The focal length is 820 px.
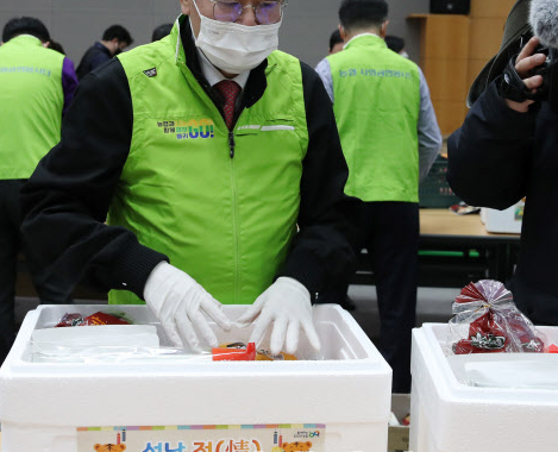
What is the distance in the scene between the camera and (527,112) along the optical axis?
1.16 meters

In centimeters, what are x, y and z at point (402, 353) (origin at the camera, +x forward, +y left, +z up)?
(349, -53, -54)

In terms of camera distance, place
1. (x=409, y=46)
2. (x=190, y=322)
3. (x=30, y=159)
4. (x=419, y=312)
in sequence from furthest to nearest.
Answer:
(x=409, y=46), (x=419, y=312), (x=30, y=159), (x=190, y=322)

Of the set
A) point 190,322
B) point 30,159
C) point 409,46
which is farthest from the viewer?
point 409,46

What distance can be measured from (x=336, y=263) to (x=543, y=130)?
0.41 metres

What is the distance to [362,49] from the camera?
3425 millimetres

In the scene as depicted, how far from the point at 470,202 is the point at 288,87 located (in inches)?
14.2

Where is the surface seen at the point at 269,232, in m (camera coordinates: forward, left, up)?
(1.28, 0.01, -0.01)

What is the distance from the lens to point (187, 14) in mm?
1306

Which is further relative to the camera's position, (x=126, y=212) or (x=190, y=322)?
(x=126, y=212)

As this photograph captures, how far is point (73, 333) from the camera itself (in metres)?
1.06

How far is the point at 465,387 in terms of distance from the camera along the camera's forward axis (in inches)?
33.7

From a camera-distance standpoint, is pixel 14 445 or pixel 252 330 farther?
pixel 252 330

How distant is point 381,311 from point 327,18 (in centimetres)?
509

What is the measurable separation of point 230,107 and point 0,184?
2293 mm

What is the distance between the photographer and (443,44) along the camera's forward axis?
7.59 m

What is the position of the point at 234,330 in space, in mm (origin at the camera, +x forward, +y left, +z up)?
(1153, 61, -145)

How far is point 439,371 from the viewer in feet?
2.99

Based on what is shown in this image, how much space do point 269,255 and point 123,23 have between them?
725 cm

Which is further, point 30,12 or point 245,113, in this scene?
point 30,12

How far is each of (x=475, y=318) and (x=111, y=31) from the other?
20.9ft

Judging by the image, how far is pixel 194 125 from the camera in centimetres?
124

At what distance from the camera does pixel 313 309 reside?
119cm
